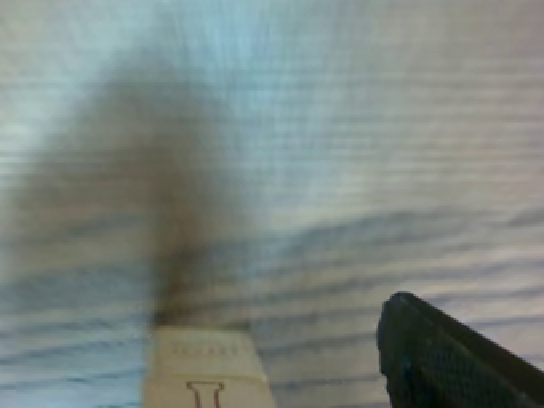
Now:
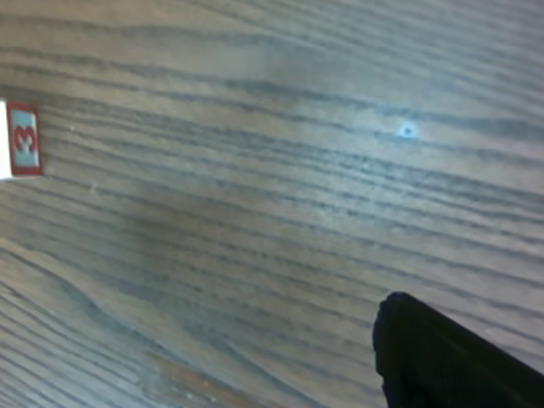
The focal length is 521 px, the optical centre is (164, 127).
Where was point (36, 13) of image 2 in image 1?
out of view
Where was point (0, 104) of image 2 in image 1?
out of view
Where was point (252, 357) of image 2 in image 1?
out of view
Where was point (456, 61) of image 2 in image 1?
out of view
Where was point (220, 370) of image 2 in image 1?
out of view
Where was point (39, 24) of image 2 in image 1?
out of view
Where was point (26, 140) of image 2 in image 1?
out of view
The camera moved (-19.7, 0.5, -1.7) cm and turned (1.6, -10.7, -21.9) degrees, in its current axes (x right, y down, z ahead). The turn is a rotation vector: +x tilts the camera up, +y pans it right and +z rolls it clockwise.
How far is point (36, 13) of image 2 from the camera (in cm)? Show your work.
In image 1: out of view, so can't triangulate
Estimated depth: about 22.8 cm
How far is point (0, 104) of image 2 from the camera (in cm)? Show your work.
In image 1: out of view, so can't triangulate
Estimated depth: about 19.5 cm
